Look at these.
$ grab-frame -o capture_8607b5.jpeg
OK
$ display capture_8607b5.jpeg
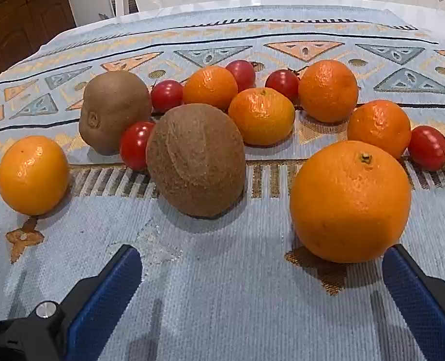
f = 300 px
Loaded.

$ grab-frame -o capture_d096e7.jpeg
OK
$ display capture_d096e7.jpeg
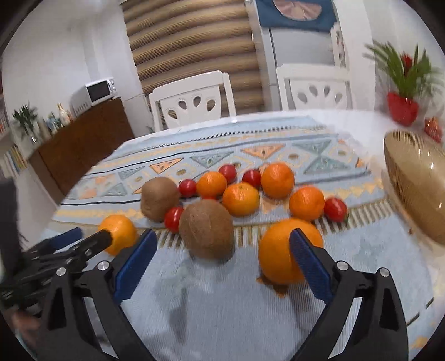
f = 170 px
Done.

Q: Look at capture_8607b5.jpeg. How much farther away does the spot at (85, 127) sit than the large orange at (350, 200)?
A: 9.0 cm.
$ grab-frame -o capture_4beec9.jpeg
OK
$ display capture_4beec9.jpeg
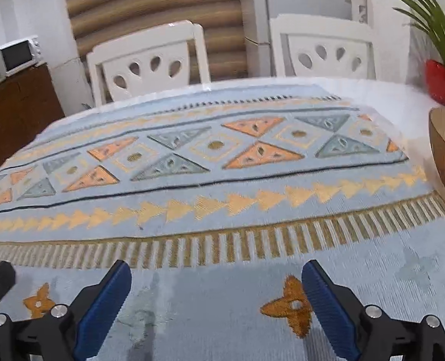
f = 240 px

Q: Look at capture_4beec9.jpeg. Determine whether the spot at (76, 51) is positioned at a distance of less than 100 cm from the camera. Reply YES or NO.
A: NO.
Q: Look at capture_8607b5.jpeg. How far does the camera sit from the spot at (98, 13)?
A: 165.9 cm.
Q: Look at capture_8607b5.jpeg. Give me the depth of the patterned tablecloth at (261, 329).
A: 12.2 cm.
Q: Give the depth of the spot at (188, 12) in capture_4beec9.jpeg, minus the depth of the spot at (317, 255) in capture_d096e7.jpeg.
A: 129.0 cm.
